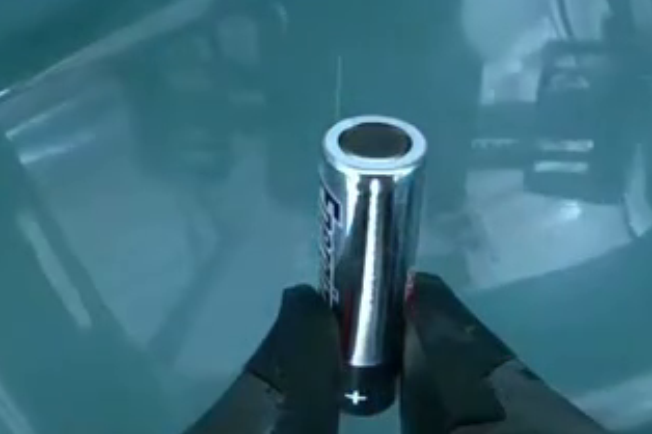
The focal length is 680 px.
Would the silvery battery go between two walls 2.6 centimetres apart?
yes
Length of the silvery battery (longest side)? Use centimeters.
3.9 centimetres
what is distance between the silvery battery located at x=366, y=248 and the tray located at x=15, y=241
Use centimeters.
8.6 centimetres
